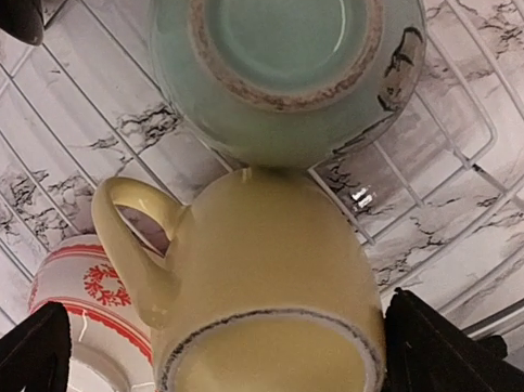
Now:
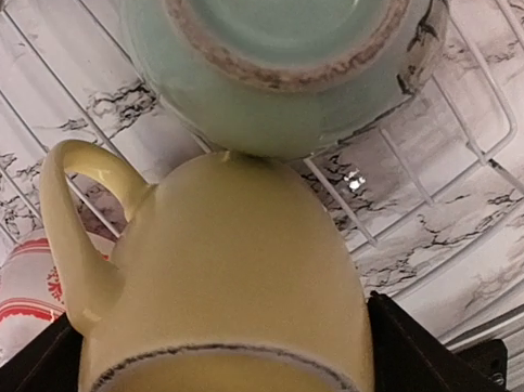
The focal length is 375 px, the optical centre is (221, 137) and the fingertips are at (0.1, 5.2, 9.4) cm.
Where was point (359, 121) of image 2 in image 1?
[350, 134]
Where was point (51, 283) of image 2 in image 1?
[87, 282]
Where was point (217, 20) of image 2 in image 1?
[234, 58]
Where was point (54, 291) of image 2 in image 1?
[90, 290]
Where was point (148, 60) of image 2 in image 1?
[177, 89]
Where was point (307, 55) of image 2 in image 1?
[303, 84]
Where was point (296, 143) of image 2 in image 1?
[299, 154]
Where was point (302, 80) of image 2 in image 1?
[299, 103]
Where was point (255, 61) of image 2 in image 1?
[264, 89]
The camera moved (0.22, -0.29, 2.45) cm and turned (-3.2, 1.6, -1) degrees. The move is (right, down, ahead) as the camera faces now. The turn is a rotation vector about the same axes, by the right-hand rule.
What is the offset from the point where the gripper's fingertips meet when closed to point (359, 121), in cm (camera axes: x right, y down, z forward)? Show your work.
Same point in image 1: (350, 134)
Lens distortion: small
With the camera's turn undone = (350, 134) rotated by (3.2, -1.6, 1) degrees = (339, 115)
Disparity in x = 339 − 359 = -20 px
Pixels from centre = 339 − 221 = 118 px
Depth = (focal length × move right − pixels from centre × move ahead) / disparity = (375 × 0.22 − 118 × 2.45) / (-20) = (82.5 − 289.1) / (-20) = -206.6 / (-20) = 10.3 cm
Right of the camera ≈ 4.0 cm
Down from the camera ≈ -0.4 cm
From the fingertips = (right, down, depth) − fingertips = (4.0, -0.4, 10.3) − (0.1, 5.2, 9.4) = (3.9, -5.6, 0.9) cm
Is that point where the fingertips would close? no
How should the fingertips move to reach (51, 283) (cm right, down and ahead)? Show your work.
Same point in image 1: (87, 282)
Lens distortion: too large to triangulate
Depth by eye ≈ 14.1 cm
Right of the camera ≈ -7.3 cm
Down from the camera ≈ 6.3 cm
From the fingertips = (right, down, depth) − fingertips = (-7.3, 6.3, 14.1) − (0.1, 5.2, 9.4) = (-7.4, 1.1, 4.7) cm
Is that point where the fingertips would close? no
